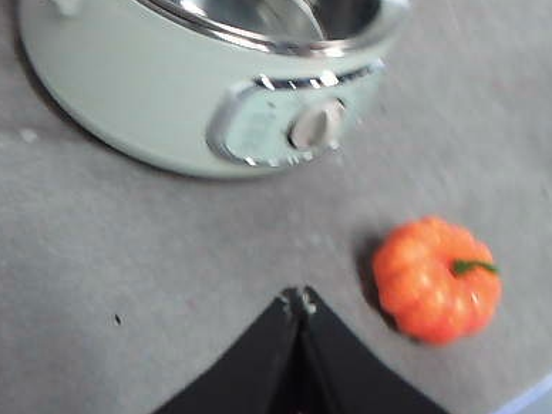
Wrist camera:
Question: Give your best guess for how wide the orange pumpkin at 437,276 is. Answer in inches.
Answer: approx. 3.3 inches

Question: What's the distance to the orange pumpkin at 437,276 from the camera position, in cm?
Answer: approx. 40.5 centimeters

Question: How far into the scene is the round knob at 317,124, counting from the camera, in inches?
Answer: approx. 15.4 inches

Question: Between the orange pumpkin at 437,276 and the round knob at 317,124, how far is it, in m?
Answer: approx. 0.122 meters

